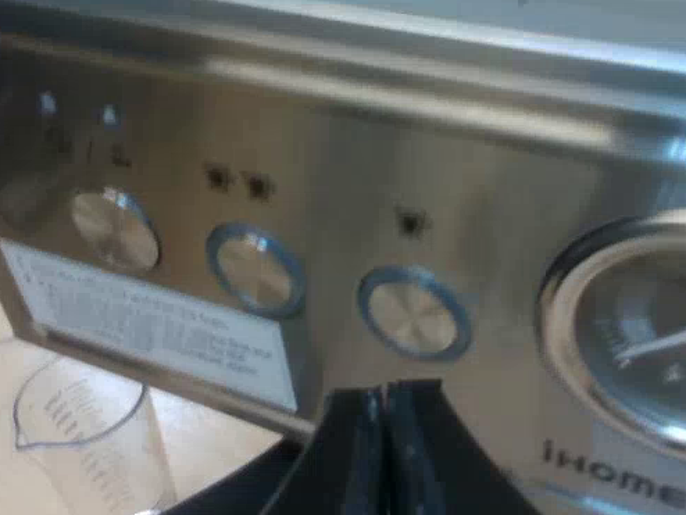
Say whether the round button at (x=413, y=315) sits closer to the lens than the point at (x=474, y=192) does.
no
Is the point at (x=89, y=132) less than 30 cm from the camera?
yes
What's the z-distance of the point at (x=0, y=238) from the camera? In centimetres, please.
about 18.4 cm
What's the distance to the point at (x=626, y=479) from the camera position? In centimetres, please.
about 13.8 cm
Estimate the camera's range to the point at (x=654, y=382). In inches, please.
about 4.9 in
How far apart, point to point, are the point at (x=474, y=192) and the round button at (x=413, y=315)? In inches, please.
about 1.1 in
